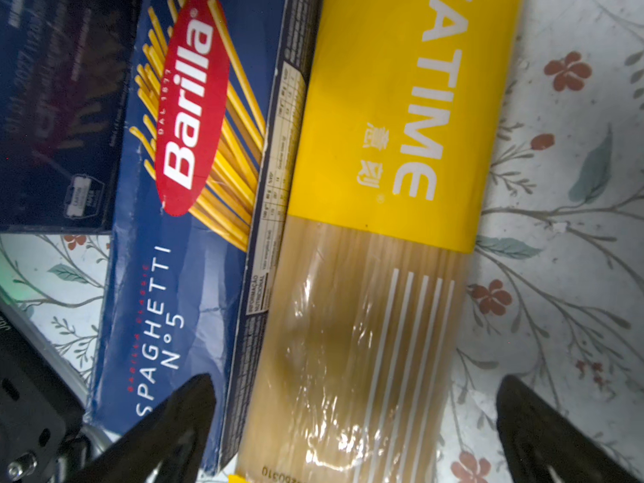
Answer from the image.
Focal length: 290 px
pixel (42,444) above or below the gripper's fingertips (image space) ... Below.
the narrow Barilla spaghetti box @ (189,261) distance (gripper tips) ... 8 cm.
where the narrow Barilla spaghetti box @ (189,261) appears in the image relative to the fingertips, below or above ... Above.
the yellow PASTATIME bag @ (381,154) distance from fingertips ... 8 cm.
